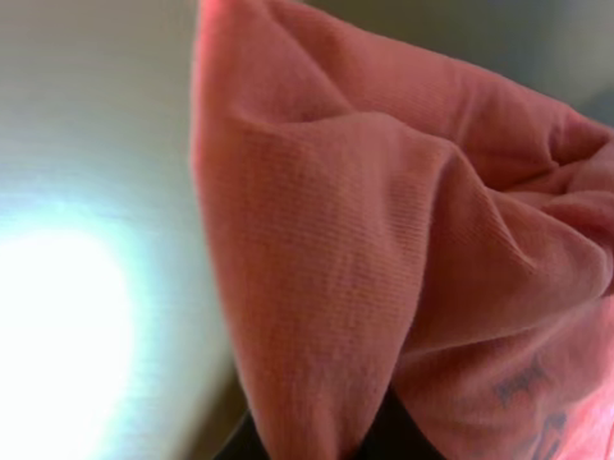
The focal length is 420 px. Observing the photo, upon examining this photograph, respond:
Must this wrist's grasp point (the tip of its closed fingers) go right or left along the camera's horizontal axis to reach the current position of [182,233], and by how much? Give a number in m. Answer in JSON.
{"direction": "left", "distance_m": 0.047}

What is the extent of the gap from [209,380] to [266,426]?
0.356 feet

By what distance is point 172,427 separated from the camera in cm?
16.3

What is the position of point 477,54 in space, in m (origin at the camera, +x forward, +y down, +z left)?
(0.168, -0.073, -0.071)

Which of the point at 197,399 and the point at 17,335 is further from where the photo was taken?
the point at 197,399

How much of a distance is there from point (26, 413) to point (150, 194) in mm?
87

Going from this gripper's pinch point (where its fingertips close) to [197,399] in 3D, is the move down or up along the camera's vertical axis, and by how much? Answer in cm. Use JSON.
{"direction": "down", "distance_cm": 3.2}

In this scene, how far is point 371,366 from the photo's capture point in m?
0.075

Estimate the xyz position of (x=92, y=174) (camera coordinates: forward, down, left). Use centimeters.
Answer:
(13.7, -1.8, 6.9)

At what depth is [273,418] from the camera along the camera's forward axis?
2.54 inches

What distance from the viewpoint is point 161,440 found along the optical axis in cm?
16.3

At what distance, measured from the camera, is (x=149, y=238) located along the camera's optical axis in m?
0.145

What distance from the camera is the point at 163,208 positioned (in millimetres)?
144

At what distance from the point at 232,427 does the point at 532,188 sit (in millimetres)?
163

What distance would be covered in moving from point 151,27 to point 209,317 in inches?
3.95

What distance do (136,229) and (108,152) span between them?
2.6cm

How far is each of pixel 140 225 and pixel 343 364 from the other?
0.322 feet

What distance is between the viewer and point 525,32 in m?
0.172

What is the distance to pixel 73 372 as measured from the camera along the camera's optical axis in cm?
14.7

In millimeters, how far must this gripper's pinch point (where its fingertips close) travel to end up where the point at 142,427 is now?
100

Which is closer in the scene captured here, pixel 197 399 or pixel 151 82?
pixel 151 82

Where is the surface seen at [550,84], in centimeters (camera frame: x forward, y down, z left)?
(18.0, -6.5, -10.9)

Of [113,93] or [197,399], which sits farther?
[197,399]

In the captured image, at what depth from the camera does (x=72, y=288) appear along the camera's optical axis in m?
0.142

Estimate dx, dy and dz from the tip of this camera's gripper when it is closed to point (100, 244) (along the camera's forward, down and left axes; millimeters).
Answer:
(46, -29, 72)
